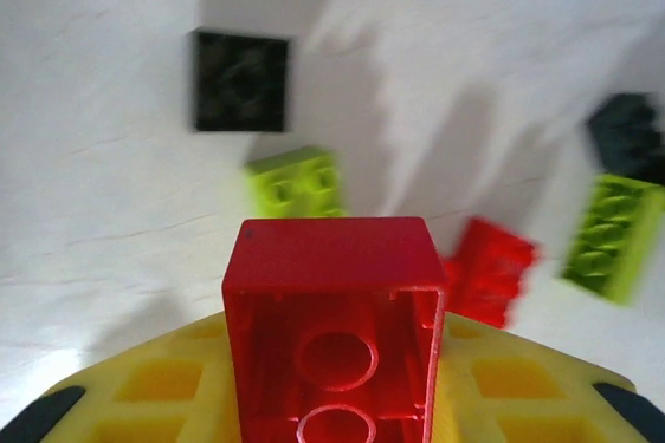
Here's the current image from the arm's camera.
Query: Length of the lime green six-stud brick near <624, 219> (mm)?
Result: Approximately 62 millimeters.
Query: What distance is the lime green six-stud brick near <624, 219> from the camera at (mm)?
Result: Approximately 238 millimeters.
